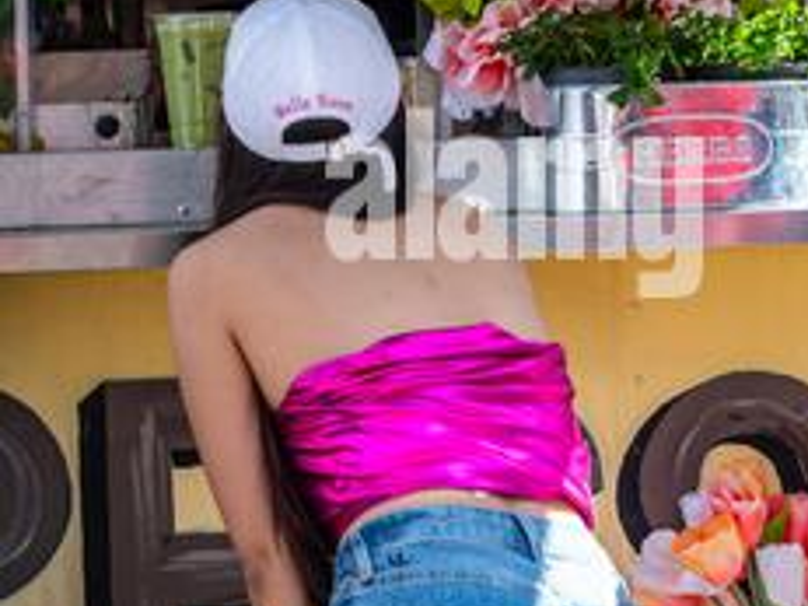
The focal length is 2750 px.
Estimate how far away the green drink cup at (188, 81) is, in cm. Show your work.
Opposite edges: (194, 11), (194, 149)
Real size: about 21.1 cm
Apparent size = 149 - 11 = 138 px
Distance from the camera = focal length * real size / apparent size = 2750 * 21.1 / 138 = 420.5 cm
